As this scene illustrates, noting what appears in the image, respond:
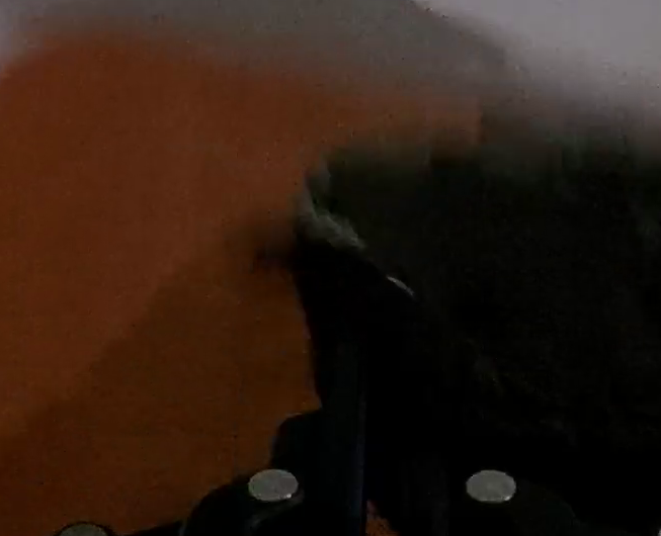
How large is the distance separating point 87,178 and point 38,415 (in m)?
0.32

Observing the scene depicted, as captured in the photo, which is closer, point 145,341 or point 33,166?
point 145,341

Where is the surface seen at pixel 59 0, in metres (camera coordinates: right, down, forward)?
(-0.549, -0.510, 1.065)

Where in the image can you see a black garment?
(586,302)

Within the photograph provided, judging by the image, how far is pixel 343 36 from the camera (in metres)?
1.08

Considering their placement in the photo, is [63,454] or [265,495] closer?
[265,495]

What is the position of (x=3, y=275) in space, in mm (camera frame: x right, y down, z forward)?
(-289, 14, 496)

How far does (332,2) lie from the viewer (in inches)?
41.04

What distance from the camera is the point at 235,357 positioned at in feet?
1.52

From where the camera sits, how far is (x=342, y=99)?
897 mm

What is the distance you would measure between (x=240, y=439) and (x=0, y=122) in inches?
22.25

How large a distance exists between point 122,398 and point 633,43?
39.48 inches

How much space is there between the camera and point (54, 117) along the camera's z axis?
0.74 m

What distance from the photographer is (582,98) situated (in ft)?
3.43

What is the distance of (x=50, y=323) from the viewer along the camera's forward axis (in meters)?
0.46

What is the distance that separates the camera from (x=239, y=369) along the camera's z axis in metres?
0.46

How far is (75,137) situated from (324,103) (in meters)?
0.36

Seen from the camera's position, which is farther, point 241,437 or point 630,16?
point 630,16
